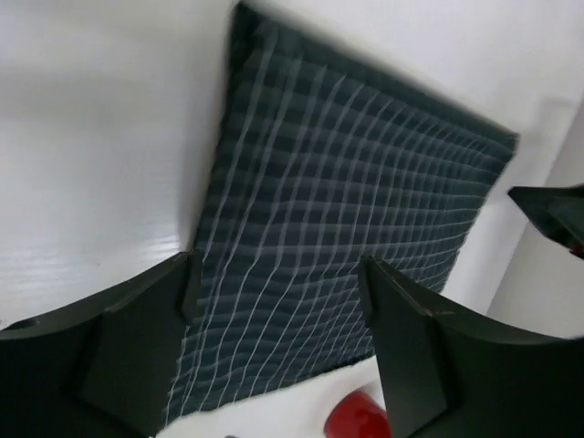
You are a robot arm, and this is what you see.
### what is distance of the spot at (415, 200) to the camera
36.8 centimetres

### Measure how far the spot at (286, 246) and the spot at (244, 57) are from each other.
13.8 centimetres

### What's nearer the camera in this picture, the spot at (244, 57) or the spot at (185, 291)?
The spot at (185, 291)

### What depth would a depth sensor at the camera report for the spot at (87, 192)?
18.1 centimetres

### Which is the more faraway one, the spot at (239, 413) or the spot at (286, 246)?
The spot at (239, 413)

